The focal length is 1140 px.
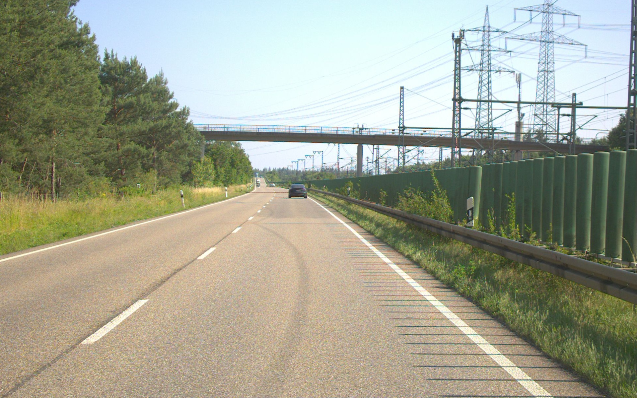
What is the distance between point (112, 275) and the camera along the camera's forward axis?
18.7m

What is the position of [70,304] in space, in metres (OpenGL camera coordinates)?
(-3.08, -1.36, -14.24)

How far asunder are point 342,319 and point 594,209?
3.55 meters

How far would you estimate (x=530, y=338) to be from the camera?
446 inches

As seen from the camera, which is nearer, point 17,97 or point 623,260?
point 623,260

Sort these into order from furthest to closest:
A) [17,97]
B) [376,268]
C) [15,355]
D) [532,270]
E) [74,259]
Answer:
[17,97], [74,259], [376,268], [532,270], [15,355]

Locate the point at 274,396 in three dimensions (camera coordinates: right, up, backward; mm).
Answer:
(-302, -1449, -8247)

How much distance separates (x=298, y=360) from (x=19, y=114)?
41.5 metres

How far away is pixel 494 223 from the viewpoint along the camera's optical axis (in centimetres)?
2132

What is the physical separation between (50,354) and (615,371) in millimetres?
4814

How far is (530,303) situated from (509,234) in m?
6.89

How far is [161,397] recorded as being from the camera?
8.13 metres

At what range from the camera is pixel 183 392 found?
8267 mm

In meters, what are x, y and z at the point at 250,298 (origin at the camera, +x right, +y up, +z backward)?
(-0.88, -1.36, -15.06)

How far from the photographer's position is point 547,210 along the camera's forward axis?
54.6 feet

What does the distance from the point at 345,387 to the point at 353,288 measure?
324 inches

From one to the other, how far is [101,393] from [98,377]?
0.67 metres

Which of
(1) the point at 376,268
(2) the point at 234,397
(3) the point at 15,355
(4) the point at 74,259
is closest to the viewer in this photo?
(2) the point at 234,397

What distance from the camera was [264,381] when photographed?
28.8 feet

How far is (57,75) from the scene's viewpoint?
132 feet

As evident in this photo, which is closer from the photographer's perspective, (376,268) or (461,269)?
(461,269)

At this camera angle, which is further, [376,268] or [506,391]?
[376,268]

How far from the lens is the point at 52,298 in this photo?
14916mm
